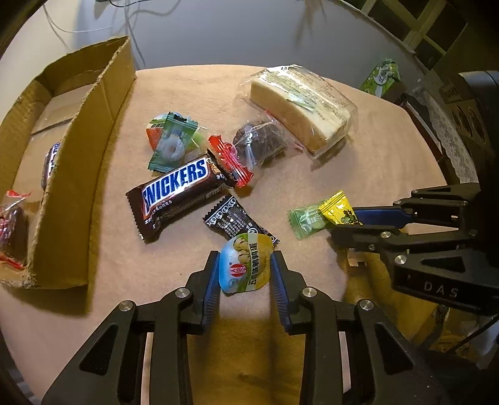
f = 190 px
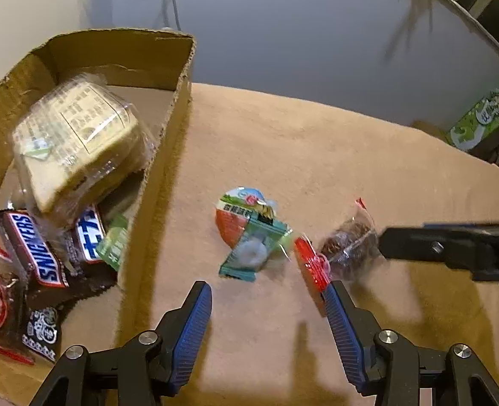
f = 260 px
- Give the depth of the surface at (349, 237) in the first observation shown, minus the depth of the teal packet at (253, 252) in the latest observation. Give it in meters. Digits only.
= -0.043
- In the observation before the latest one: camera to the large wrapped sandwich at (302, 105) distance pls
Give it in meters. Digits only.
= 0.161
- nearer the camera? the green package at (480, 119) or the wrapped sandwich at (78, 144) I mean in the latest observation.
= wrapped sandwich
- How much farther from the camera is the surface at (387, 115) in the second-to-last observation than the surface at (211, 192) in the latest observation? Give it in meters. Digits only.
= 0.072
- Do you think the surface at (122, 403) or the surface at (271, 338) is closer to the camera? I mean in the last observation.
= surface at (122, 403)
